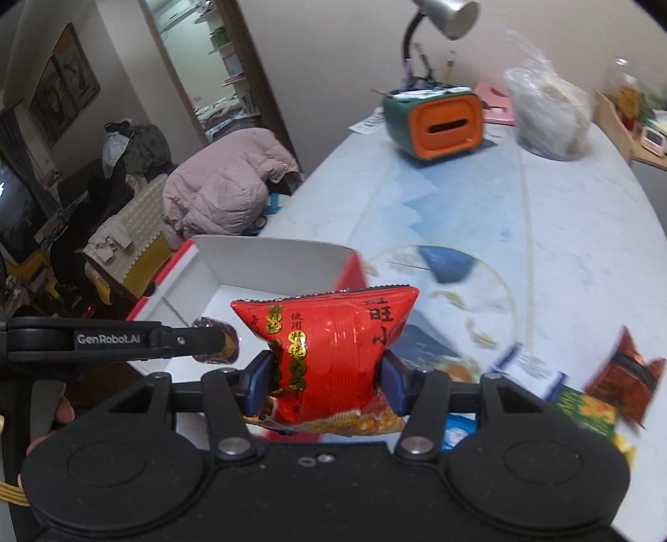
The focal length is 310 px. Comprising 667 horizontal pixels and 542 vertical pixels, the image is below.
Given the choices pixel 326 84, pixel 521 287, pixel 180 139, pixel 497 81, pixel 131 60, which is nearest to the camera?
pixel 521 287

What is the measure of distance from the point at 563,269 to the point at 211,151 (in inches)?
45.20

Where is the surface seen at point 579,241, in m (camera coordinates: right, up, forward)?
(0.398, 0.067, 0.368)

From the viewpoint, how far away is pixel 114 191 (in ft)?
5.121

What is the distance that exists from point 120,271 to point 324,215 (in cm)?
150.2

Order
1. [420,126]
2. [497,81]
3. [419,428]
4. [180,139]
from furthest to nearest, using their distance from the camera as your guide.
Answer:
[180,139]
[497,81]
[420,126]
[419,428]

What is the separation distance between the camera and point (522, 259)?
1.258ft

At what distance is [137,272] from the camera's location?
5.279ft

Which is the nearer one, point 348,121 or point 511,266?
point 511,266

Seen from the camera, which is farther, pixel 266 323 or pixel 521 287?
pixel 521 287

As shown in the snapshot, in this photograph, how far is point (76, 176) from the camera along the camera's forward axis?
88.72 inches

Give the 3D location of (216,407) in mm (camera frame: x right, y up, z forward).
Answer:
(-28, -31, 71)

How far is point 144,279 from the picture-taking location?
1.666m

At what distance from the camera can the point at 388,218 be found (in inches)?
20.46

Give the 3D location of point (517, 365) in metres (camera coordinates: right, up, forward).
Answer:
(0.201, -0.086, 0.276)

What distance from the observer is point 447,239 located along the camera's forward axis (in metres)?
0.450

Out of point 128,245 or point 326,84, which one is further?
point 128,245

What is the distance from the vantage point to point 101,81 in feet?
4.519

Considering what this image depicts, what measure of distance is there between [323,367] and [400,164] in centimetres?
61.2

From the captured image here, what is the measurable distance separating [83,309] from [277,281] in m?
2.277

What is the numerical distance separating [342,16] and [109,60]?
1.605 m

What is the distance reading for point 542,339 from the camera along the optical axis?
0.986 feet

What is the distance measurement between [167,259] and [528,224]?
1929mm
